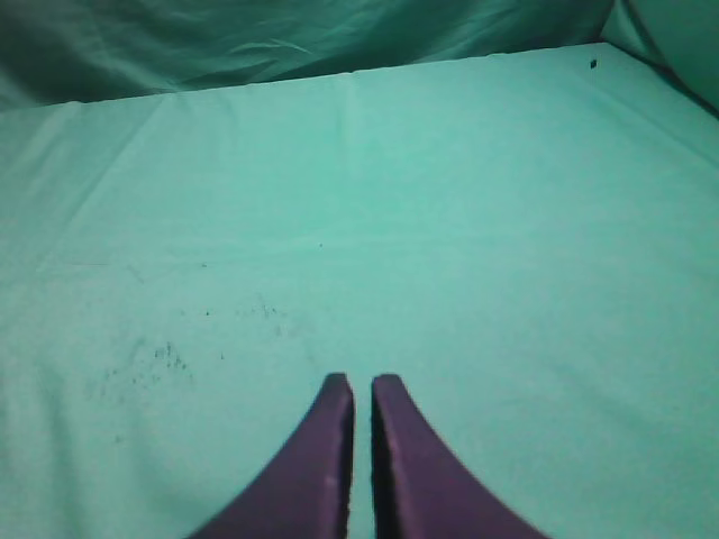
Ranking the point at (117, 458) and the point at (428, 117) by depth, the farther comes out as the point at (428, 117).
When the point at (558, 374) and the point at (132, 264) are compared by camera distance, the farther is the point at (132, 264).
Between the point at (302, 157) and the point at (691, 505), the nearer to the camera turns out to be the point at (691, 505).
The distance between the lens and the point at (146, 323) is 34 cm.
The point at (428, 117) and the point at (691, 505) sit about 38 cm from each other.
